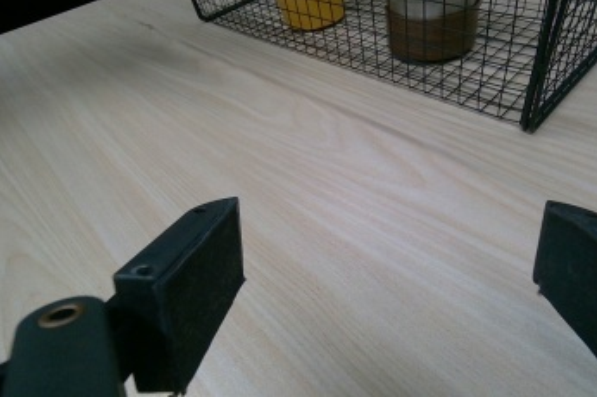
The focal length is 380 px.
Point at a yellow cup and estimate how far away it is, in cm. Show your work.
Position in the image: (309, 2)
Endpoints: (280, 6), (342, 6)
Span in the image = 342 - 280 = 62 px
True span ≈ 5.7 cm
Depth = focal length · true span / span in the image = 380 · 5.7 / 62 = 34.9 cm
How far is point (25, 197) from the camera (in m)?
0.234
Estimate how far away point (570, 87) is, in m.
0.233
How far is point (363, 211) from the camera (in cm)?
18.8
